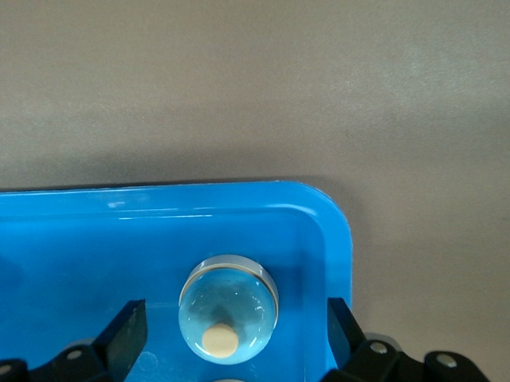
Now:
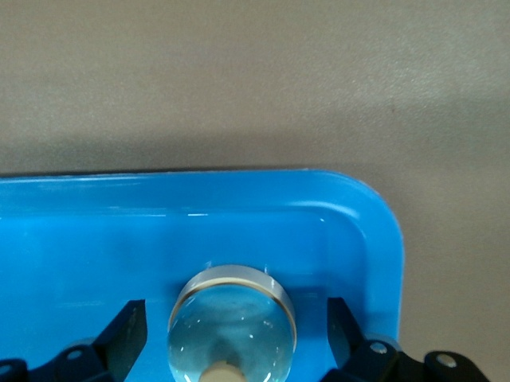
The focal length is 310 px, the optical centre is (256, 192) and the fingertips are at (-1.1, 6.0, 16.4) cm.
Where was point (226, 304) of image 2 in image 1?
[222, 283]
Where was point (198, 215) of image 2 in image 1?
[200, 216]
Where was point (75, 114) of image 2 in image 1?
[107, 140]
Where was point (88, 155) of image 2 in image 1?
[117, 171]
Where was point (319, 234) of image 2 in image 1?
[293, 229]
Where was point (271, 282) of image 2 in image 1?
[257, 267]
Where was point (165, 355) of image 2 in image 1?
[177, 324]
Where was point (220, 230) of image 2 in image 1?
[217, 227]
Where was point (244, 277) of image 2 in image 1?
[236, 263]
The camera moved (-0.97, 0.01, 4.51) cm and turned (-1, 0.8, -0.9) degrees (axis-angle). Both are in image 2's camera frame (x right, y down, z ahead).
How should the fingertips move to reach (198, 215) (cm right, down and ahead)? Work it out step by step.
In image 1: (200, 216)
Lens distortion: small
Corrected for the turn = (200, 216) rotated by (1, -0.8, 0.9) degrees = (195, 210)
Parallax in y = 210 - 215 = -5 px, too small to triangulate
Estimated depth ≈ 14.9 cm
Right of the camera = (x - centre x) × depth / focal length = (198 - 256) × 14.9 / 310 = -2.8 cm
Down from the camera = (y - centre y) × depth / focal length = (215 - 192) × 14.9 / 310 = 1.1 cm
Offset = (right, down, depth) - fingertips = (-2.8, 1.1, 14.9) - (-1.1, 6.0, 16.4) = (-1.7, -4.9, -1.5) cm
Would the fingertips close on that exact spot? no
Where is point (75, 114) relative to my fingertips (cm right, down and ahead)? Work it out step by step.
In image 1: (107, 140)
Lens distortion: small
Corrected for the turn = (107, 140) rotated by (1, -0.8, 0.9) degrees = (102, 132)
Parallax in x = 102 - 75 = 27 px
Pixels from centre = 102 - 256 = -154 px
Depth = (focal length × move right - pixels from centre × move ahead) / parallax = (310 × (-0.97) - (-154) × 4.51) / 27 = (-300.7 - (-694.54)) / 27 = 393.84 / 27 = 14.6 cm
Right of the camera ≈ -8.7 cm
Down from the camera ≈ -3.7 cm
Offset = (right, down, depth) - fingertips = (-8.7, -3.7, 14.6) - (-1.1, 6.0, 16.4) = (-7.6, -9.7, -1.8) cm
Would the fingertips close on that exact spot? no
